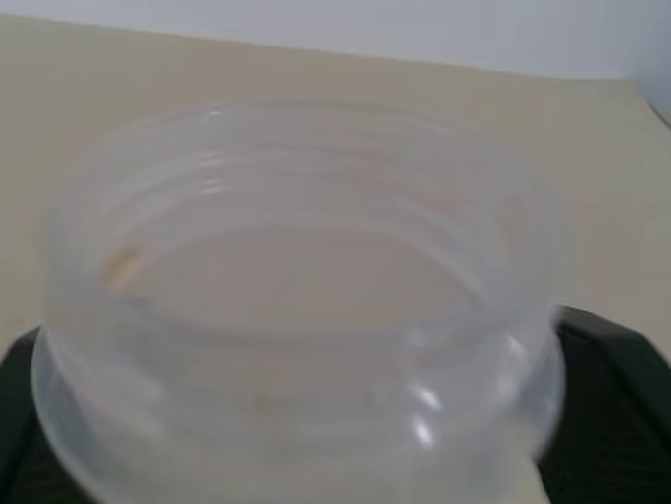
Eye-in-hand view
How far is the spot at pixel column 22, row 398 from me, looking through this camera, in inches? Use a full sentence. The range from the camera to the spot at pixel column 22, row 398 is 2.6 inches.
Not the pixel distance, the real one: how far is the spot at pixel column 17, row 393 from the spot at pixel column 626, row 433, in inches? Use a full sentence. Measured in 3D, the distance from the spot at pixel column 17, row 393 to the spot at pixel column 626, row 433 is 2.7 inches.
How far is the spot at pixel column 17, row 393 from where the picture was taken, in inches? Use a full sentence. The image puts the spot at pixel column 17, row 393 at a depth of 2.6 inches.
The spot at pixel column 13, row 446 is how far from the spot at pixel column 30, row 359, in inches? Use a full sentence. The actual distance between the spot at pixel column 30, row 359 and the spot at pixel column 13, row 446 is close to 0.5 inches.
